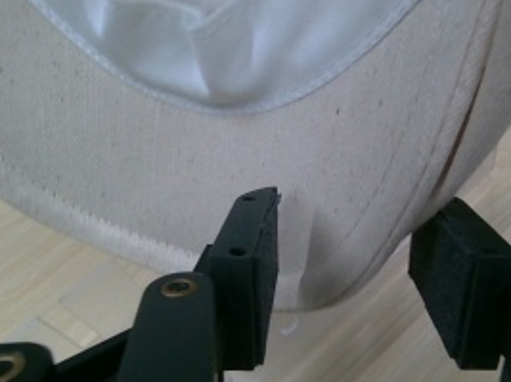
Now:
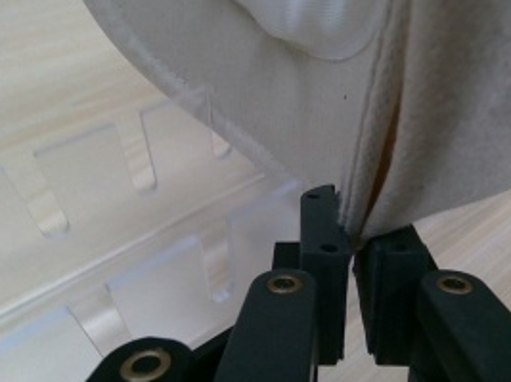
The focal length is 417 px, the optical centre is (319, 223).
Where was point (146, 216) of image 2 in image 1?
hidden
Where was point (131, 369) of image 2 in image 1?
on the gripper
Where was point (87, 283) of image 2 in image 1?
hidden
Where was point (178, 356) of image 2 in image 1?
on the gripper
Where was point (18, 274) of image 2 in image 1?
out of view
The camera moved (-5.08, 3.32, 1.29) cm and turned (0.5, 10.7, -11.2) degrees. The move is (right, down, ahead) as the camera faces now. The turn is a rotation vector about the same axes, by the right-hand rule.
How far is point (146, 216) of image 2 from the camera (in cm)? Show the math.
Same point in image 1: hidden, so can't triangulate
Estimated depth ~ 19.9 cm
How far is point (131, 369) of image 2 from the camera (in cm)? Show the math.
Same point in image 1: it moves with the camera, so can't triangulate
Estimated depth ~ 5.9 cm
